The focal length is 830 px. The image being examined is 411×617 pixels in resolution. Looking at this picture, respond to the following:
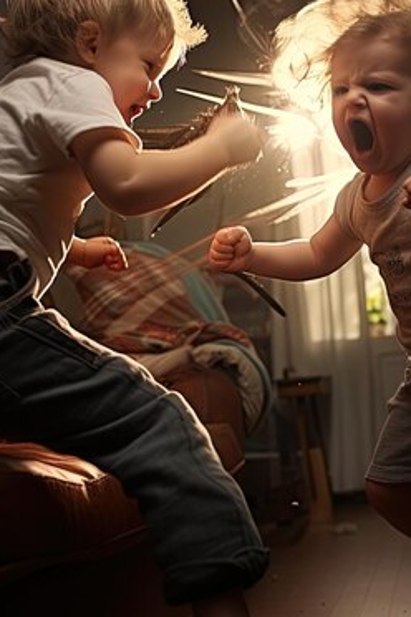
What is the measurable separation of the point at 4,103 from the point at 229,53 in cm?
277

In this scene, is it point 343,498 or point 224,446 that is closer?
point 224,446

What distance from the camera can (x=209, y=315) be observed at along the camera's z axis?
105 inches

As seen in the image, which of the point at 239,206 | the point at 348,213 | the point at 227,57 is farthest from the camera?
the point at 227,57

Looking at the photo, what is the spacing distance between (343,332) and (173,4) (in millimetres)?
3208

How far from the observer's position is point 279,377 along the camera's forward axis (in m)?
4.23

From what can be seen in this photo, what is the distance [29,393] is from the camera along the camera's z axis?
0.83m

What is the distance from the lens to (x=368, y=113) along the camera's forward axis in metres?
1.13

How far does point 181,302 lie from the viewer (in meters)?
2.48

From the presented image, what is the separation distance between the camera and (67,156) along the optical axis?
2.99 ft

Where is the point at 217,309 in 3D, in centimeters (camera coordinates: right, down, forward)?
(4, 0, 274)

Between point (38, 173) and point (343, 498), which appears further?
point (343, 498)

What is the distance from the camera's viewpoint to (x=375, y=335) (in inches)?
165

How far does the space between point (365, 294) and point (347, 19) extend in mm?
3050

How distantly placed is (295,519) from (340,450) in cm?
103

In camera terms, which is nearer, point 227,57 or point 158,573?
point 158,573

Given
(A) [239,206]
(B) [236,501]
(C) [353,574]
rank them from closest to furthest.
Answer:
(B) [236,501]
(C) [353,574]
(A) [239,206]

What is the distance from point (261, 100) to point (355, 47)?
52 cm

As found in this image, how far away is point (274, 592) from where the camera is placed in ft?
6.39

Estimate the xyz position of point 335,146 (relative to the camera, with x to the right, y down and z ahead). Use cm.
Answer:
(22, -27, 139)

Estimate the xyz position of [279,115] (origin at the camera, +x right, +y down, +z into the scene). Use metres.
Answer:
(0.13, -0.33, 1.40)

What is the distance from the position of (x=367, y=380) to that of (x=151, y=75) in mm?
3250

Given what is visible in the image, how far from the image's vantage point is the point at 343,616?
1627 millimetres
